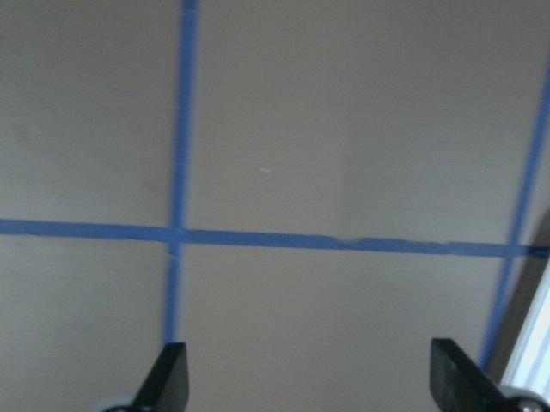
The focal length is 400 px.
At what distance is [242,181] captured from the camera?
25.7 centimetres

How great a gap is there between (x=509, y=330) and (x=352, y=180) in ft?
0.569

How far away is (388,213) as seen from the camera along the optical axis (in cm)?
27.2

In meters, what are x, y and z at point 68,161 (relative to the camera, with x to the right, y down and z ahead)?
(-0.127, -0.027, 0.243)

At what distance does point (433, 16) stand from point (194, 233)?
202 millimetres

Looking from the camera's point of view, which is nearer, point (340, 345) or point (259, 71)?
point (259, 71)

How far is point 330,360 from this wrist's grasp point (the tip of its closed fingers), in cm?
14.7

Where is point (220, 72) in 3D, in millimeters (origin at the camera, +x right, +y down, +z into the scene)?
(-34, -80, 240)

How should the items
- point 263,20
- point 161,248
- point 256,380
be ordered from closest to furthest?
1. point 263,20
2. point 161,248
3. point 256,380

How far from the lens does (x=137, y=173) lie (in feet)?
0.816

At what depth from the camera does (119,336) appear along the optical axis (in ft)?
0.892

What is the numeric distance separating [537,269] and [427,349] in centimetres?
10.0

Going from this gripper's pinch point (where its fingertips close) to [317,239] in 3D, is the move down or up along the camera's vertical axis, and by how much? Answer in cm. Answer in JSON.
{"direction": "up", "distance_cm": 3.5}

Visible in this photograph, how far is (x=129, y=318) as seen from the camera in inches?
10.62

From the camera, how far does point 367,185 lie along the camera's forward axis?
0.873ft

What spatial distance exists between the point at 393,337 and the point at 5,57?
1.015 ft

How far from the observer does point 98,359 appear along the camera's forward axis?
27.4 cm

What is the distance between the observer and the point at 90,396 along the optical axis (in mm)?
280

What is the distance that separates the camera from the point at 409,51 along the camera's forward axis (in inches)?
9.80

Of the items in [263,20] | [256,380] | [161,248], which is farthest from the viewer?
[256,380]

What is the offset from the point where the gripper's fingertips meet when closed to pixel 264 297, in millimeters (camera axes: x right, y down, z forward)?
(-20, 6, 117)

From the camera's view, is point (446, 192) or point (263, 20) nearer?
point (263, 20)

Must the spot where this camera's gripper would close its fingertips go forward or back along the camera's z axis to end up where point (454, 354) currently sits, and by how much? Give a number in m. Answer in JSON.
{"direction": "back", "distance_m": 0.031}

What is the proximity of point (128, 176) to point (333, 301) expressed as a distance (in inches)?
6.37

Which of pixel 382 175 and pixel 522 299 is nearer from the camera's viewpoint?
pixel 382 175

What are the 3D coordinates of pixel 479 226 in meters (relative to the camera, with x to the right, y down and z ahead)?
(0.142, 0.014, 0.281)
